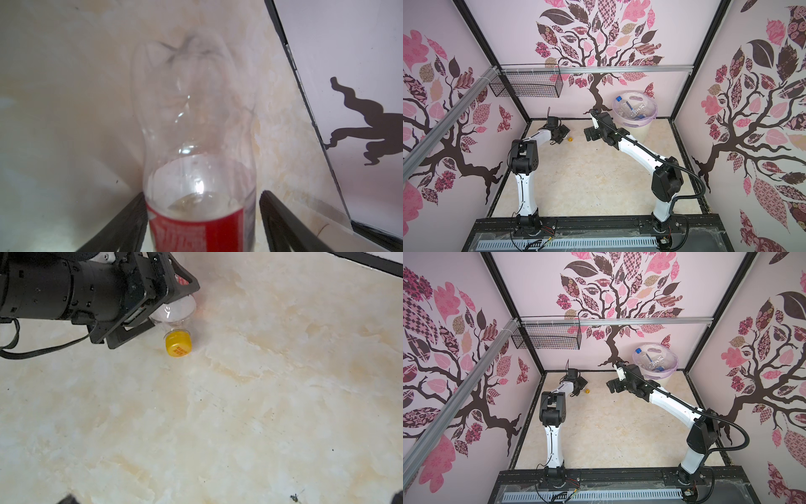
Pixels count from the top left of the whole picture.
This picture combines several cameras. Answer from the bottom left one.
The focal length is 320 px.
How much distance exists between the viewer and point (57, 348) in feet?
1.54

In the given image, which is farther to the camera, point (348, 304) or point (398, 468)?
point (348, 304)

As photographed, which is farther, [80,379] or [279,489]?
[80,379]

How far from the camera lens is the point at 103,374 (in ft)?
1.43

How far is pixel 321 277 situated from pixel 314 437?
20.5cm

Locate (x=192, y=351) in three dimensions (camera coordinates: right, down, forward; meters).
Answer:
(-0.010, -0.035, 0.414)

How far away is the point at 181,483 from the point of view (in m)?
0.36

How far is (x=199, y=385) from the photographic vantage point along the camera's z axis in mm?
394

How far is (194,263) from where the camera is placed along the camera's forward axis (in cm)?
47.1

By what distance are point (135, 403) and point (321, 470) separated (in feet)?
0.74

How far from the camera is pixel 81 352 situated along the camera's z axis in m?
0.46

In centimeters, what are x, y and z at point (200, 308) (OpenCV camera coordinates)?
(0.0, -9.2, 43.6)

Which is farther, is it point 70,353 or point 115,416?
point 70,353

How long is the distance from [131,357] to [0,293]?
206 mm

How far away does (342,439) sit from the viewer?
1.082 feet

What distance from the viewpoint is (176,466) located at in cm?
36.6

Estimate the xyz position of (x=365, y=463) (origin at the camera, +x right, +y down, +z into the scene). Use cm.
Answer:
(16.6, 8.0, 31.6)

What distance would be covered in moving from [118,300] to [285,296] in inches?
8.54

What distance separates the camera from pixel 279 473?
0.34m

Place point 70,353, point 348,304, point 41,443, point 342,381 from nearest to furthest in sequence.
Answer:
point 342,381 < point 348,304 < point 41,443 < point 70,353

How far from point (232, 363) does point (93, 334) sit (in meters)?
0.17

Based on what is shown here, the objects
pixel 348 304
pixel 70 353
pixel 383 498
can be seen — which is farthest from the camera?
pixel 70 353

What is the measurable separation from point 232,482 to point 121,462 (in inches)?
5.09
